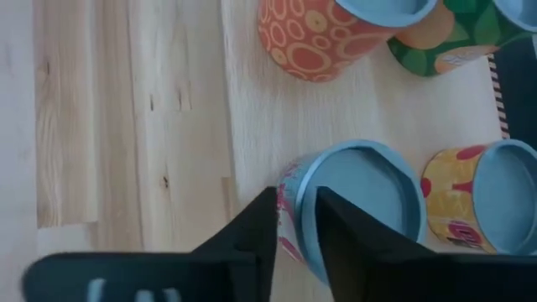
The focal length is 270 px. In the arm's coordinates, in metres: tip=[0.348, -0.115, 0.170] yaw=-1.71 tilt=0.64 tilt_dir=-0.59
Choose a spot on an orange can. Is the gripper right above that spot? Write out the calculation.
Orange can: at (317, 37)
Going straight down, the gripper lands at: (298, 200)
Gap right in the picture ≈ 0.006 m
Gap up in the picture ≈ 0.067 m
Picture right, in the arm's axes = (cos(yaw), sin(yaw)) = (cos(-1.71), sin(-1.71)) = (-0.139, -0.990)
Picture up, in the arm's axes = (-sin(yaw), cos(yaw)) = (0.990, -0.139)
Move = gap right × picture right + gap up × picture up = 0.006 × (-0.139, -0.990) + 0.067 × (0.990, -0.139) = (0.065, -0.015) m
Goal = tip + move = (0.348, -0.115) + (0.065, -0.015) = (0.413, -0.130) m
Length of the move = √(0.065² + (-0.015)²) = 0.067 m
Lined up (within 0.02 m)? 0.067 ≥ 0.02, so no
